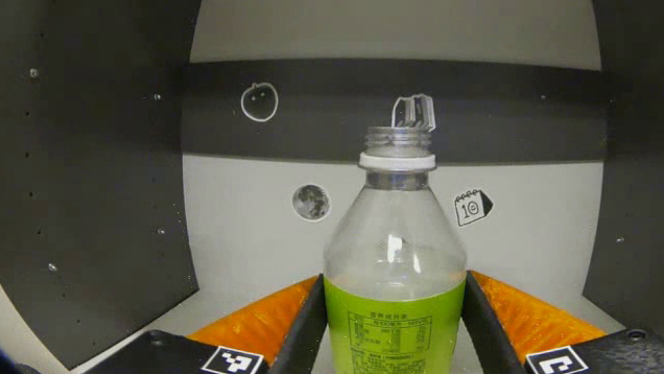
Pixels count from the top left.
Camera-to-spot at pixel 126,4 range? About 21.0 cm
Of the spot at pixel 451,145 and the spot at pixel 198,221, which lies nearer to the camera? The spot at pixel 451,145
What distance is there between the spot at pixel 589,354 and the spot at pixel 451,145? About 23.9 cm
